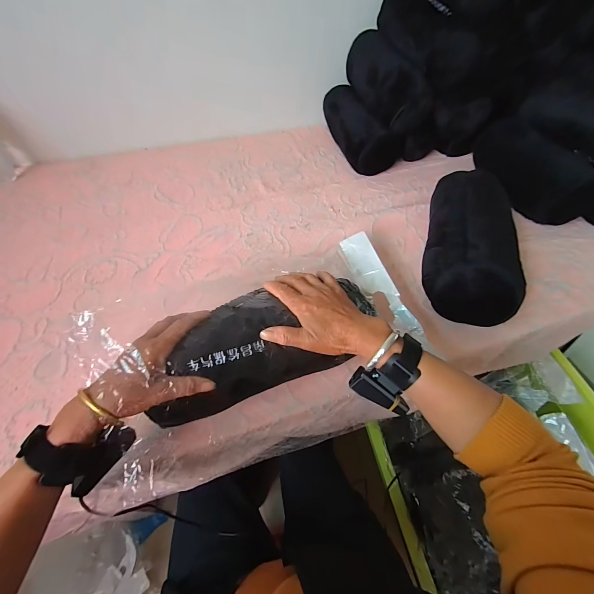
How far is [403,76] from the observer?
1.998 ft

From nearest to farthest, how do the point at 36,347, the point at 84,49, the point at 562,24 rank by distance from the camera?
the point at 36,347 < the point at 562,24 < the point at 84,49

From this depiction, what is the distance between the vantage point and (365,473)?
24.98 inches

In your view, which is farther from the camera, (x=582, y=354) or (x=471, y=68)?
(x=582, y=354)

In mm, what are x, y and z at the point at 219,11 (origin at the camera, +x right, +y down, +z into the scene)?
(-205, -760, 773)

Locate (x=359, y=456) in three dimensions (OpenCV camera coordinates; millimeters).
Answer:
(142, 359, 655)

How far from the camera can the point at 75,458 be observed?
27.1cm

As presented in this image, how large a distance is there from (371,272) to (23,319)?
0.580 metres

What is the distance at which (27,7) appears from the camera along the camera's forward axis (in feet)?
1.970

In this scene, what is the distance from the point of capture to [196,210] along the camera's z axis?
2.134 feet

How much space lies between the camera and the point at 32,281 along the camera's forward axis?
51.8 centimetres

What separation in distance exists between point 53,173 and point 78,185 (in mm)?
120

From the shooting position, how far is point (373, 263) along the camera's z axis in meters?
0.494

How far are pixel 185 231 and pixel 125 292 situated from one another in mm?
176

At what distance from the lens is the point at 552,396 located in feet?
1.955

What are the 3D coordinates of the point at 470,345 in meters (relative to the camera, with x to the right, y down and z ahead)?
(0.282, 0.078, 0.473)

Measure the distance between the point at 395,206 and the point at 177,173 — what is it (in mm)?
542

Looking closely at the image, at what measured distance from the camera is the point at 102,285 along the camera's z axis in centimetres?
52.6

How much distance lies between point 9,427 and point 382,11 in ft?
3.613

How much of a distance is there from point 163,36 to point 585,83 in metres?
1.005

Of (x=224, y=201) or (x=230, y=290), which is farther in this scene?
(x=224, y=201)

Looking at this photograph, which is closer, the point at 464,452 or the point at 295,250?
the point at 464,452

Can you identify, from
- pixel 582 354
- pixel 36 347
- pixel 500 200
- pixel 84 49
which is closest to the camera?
pixel 36 347
